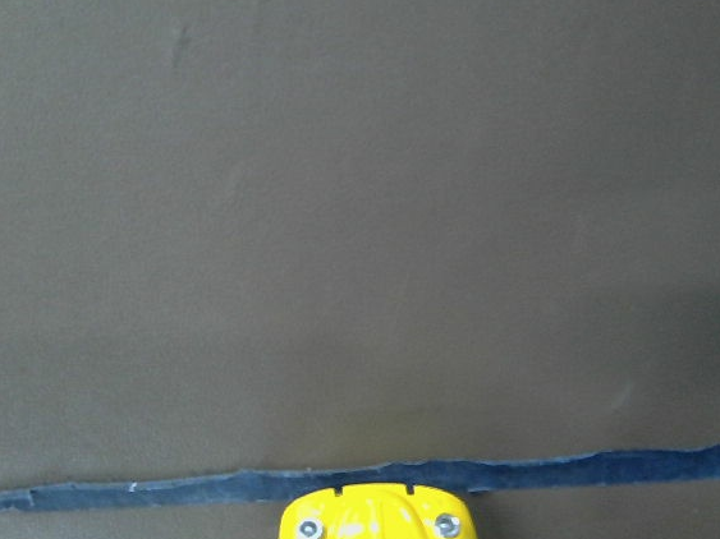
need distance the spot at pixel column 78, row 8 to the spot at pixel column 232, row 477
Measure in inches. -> about 4.5 inches
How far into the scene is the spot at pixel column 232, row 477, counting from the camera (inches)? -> about 5.9 inches
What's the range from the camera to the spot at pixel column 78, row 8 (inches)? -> about 5.0 inches
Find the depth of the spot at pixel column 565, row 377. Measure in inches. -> about 5.8 inches
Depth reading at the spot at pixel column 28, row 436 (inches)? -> about 5.7 inches
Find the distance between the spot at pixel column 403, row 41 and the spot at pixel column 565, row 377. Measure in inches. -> about 3.5 inches
